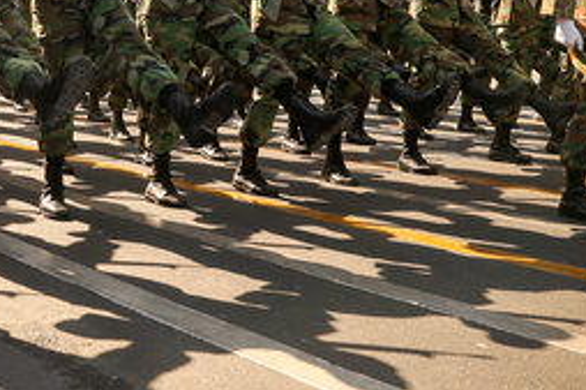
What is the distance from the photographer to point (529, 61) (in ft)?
35.5

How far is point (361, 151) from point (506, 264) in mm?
4404

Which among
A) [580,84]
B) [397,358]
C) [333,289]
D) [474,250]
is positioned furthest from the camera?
[580,84]

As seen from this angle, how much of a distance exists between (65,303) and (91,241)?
121 cm

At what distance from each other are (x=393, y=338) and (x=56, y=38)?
3576 mm

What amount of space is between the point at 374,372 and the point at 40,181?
4360 millimetres

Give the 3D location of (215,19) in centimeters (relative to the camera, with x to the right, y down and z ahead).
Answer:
(-58, -134, 669)

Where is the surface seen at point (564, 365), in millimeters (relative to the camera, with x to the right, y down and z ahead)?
(1003, 635, 3681)

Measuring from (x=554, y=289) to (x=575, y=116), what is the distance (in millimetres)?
2266

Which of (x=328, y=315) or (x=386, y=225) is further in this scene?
(x=386, y=225)

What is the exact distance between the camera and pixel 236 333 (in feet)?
12.5

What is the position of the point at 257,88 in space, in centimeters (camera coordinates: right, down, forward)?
(-27, -80, 669)

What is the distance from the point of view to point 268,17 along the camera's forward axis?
7.10 meters

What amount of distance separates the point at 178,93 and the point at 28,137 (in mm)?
4509

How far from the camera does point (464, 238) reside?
5.77 meters

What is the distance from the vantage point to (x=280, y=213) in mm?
6254

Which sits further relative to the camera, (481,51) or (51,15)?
(481,51)

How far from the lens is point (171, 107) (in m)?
5.55

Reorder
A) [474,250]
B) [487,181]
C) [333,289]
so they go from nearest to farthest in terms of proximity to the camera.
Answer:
[333,289]
[474,250]
[487,181]

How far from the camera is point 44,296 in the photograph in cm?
417

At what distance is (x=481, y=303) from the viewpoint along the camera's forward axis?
14.5 feet

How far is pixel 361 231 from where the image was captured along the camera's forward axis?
579cm

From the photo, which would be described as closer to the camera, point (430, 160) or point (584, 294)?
point (584, 294)
